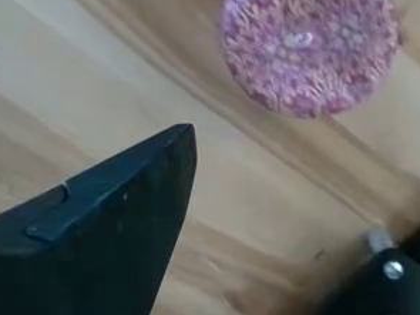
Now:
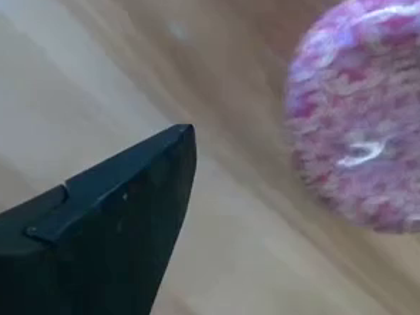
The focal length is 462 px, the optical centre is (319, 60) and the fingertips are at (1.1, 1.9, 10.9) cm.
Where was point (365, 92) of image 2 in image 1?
[273, 15]
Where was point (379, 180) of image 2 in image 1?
[291, 78]
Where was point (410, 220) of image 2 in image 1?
[318, 106]
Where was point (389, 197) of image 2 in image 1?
[300, 90]
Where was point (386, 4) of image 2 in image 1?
out of view
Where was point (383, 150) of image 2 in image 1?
[291, 56]
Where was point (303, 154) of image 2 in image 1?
[235, 63]
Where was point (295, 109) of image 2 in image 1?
[226, 31]
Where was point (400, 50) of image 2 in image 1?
out of view
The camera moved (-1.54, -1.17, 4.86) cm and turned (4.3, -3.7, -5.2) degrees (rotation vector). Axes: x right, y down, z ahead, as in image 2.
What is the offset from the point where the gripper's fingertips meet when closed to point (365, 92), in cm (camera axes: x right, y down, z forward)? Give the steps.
Match in image 1: (273, 15)
Lens distortion: small
Corrected for the turn = (273, 15) rotated by (-4.3, 3.7, 5.2) degrees = (306, 47)
Disparity in x = 306 − 365 = -59 px
Pixels from centre = 306 − 319 = -13 px
Depth = (focal length × move right − pixels from centre × move ahead) / disparity = (462 × (-1.54) − (-13) × 4.86) / (-59) = (-711.48 − (-63.18)) / (-59) = -648.3 / (-59) = 11.0 cm
Right of the camera = (x − centre x) × depth / focal length = (365 − 319) × 11.0 / 462 = 1.1 cm
Down from the camera = (y − centre y) × depth / focal length = (92 − 60) × 11.0 / 462 = 0.8 cm
Offset = (right, down, depth) − fingertips = (1.1, 0.8, 11.0) − (1.1, 1.9, 10.9) = (0.0, -1.1, 0.1) cm
Between the fingers? yes
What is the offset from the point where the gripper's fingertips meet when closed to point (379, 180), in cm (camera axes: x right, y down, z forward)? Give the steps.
Match in image 1: (291, 78)
Lens distortion: small
Corrected for the turn = (291, 78) rotated by (-4.3, 3.7, 5.2) degrees = (318, 112)
Disparity in y = 112 − 180 = -68 px
Pixels from centre = 112 − 60 = 52 px
Depth = (focal length × move down − pixels from centre × move ahead) / disparity = (462 × (-1.17) − 52 × 4.86) / (-68) = (-540.54 − 252.72) / (-68) = -793.26 / (-68) = 11.7 cm
Right of the camera = (x − centre x) × depth / focal length = (379 − 319) × 11.7 / 462 = 1.5 cm
Down from the camera = (y − centre y) × depth / focal length = (180 − 60) × 11.7 / 462 = 3.0 cm
Offset = (right, down, depth) − fingertips = (1.5, 3.0, 11.7) − (1.1, 1.9, 10.9) = (0.4, 1.1, 0.8) cm
Between the fingers? maybe
